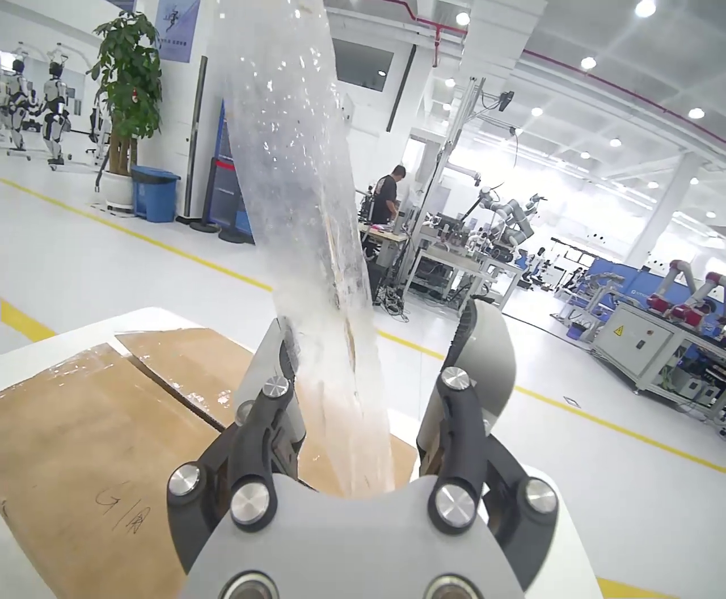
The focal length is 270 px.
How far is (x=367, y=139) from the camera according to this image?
5.167 meters

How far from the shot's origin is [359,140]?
17.061ft

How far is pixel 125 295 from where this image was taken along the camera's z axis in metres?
1.663

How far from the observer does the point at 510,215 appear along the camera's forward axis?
3.156 m

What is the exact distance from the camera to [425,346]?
2.256 m

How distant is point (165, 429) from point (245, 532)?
0.697 feet

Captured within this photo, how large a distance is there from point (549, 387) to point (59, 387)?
2.845 m

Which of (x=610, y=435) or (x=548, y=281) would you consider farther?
(x=548, y=281)

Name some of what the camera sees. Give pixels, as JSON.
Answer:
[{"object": "strip", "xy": [296, 171]}]

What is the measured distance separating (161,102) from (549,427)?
172.00 inches

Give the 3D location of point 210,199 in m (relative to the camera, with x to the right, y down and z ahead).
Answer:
(-1.662, -1.182, 3.108)

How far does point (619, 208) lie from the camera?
522.2 cm

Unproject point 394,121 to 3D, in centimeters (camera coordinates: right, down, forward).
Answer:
(75.2, -337.6, 494.4)

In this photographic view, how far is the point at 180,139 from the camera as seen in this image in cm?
271.0

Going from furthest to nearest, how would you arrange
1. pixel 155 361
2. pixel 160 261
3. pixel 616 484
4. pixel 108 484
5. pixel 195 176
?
pixel 195 176, pixel 160 261, pixel 616 484, pixel 155 361, pixel 108 484

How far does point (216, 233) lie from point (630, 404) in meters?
4.695

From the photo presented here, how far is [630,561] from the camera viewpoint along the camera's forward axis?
1032mm

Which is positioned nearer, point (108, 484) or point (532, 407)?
point (108, 484)
